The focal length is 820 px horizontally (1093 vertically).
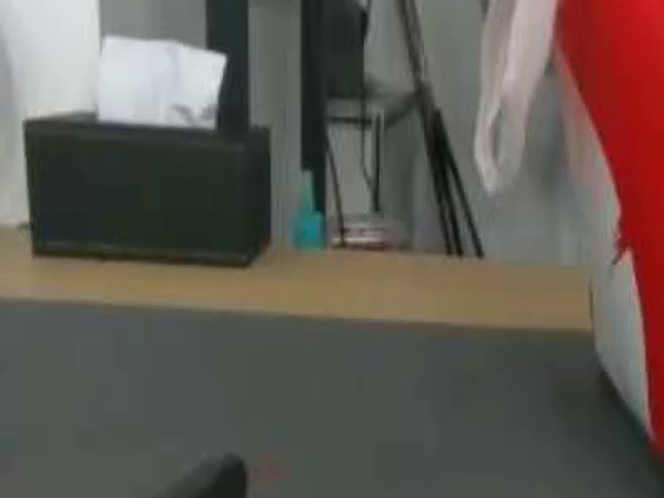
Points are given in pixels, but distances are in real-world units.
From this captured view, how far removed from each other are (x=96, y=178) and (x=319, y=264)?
21.1 cm

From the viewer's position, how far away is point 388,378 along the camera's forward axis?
0.554 m

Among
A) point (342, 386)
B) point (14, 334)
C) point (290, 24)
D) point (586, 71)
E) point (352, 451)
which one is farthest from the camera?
point (290, 24)

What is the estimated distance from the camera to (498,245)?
9.228 feet

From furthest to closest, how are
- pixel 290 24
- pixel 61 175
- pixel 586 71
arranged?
pixel 290 24 > pixel 61 175 > pixel 586 71

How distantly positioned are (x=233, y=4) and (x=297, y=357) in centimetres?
51.4

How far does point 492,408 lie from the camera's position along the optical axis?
0.501 meters

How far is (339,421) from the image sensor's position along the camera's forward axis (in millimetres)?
486

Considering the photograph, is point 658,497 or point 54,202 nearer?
point 658,497

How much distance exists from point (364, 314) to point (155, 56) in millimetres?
325

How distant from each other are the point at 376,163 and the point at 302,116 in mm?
1033

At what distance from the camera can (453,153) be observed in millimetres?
2815

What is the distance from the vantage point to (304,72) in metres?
1.277

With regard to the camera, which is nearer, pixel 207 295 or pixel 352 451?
pixel 352 451

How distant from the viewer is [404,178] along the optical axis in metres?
2.926

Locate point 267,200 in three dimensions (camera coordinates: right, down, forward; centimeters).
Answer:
(-6.2, -3.5, 88.9)

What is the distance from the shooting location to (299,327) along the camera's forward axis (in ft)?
2.147

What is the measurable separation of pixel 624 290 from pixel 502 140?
81 millimetres

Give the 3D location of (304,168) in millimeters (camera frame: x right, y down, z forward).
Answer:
(-34, -86, 1270)

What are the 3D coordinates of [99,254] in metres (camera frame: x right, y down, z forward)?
(-0.214, 0.008, 0.845)

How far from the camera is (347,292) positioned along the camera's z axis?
758mm

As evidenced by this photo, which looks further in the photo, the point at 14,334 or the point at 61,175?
the point at 61,175

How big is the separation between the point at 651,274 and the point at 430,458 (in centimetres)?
14.8
